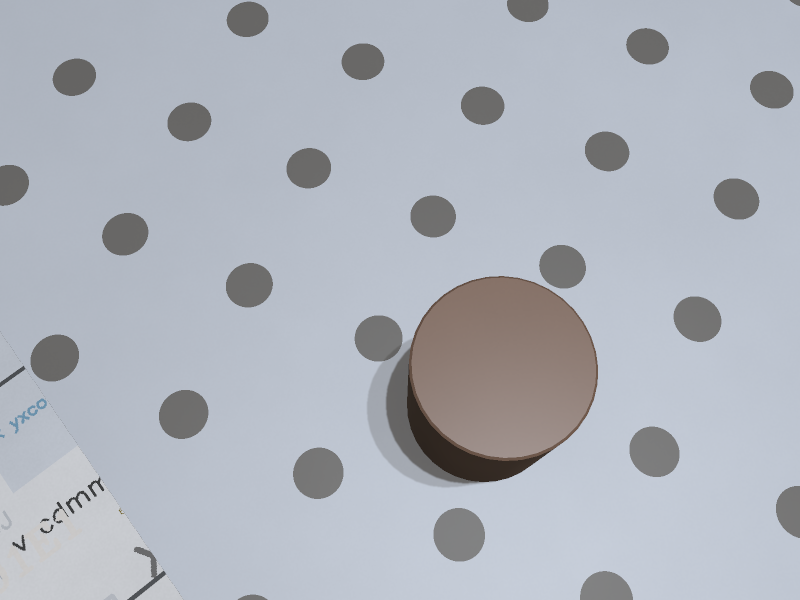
line length the spot at pixel x=18, y=487 to the cylinder at x=498, y=377:
15.5 centimeters
line length the spot at pixel x=455, y=379 to the spot at pixel x=190, y=506:
10.1 centimeters
line length the spot at pixel x=649, y=154 to the spot at pixel x=147, y=188:
17.6 centimeters
line length the spot at pixel x=509, y=113 to the spot at pixel x=82, y=477:
18.8 centimeters
closest between the cylinder at x=498, y=377 and the spot at pixel x=82, y=477:
the cylinder at x=498, y=377
depth of the spot at pixel x=455, y=379:
20.2 centimeters
camera-to-spot at pixel x=147, y=188 distance:
28.1 centimeters
